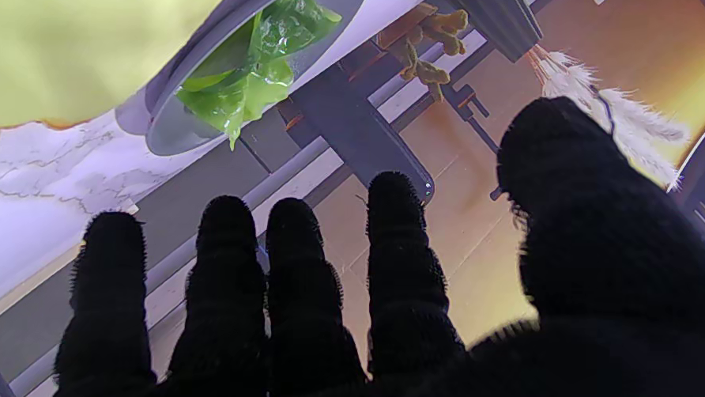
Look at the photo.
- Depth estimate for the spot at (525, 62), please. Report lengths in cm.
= 69.7
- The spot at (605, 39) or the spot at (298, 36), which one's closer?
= spot at (298, 36)
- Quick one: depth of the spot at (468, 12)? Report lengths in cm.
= 67.6
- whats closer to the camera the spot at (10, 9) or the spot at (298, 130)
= spot at (10, 9)
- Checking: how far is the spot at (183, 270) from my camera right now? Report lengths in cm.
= 44.9
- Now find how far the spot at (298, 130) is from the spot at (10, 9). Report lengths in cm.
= 45.2
